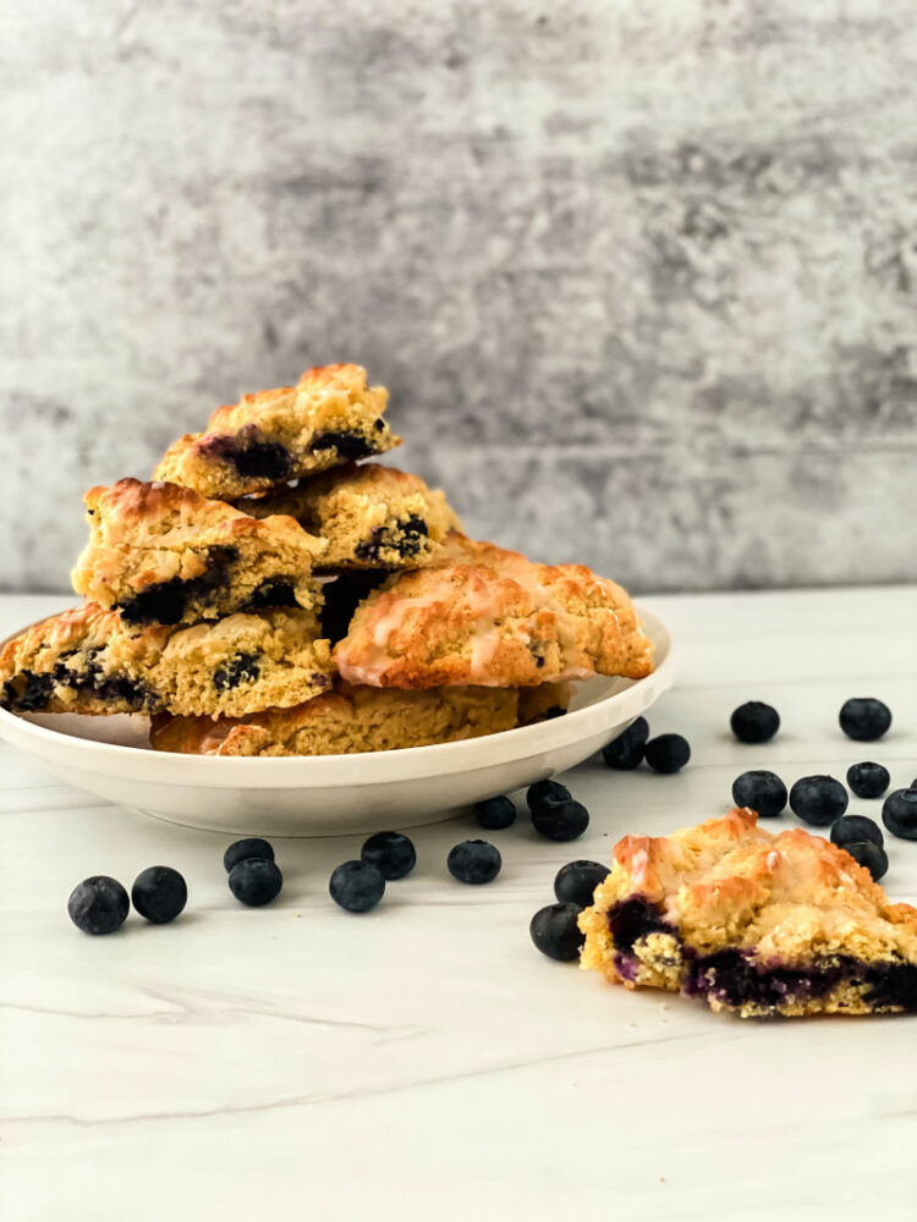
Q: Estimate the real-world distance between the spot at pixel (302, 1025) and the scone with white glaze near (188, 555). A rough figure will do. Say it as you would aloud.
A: six inches
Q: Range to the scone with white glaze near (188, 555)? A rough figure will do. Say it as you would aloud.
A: twenty-two inches
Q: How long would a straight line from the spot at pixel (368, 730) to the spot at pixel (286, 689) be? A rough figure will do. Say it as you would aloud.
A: one inch
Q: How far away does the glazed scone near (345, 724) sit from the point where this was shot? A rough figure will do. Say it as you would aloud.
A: twenty-two inches
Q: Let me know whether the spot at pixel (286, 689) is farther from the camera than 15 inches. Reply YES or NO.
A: YES
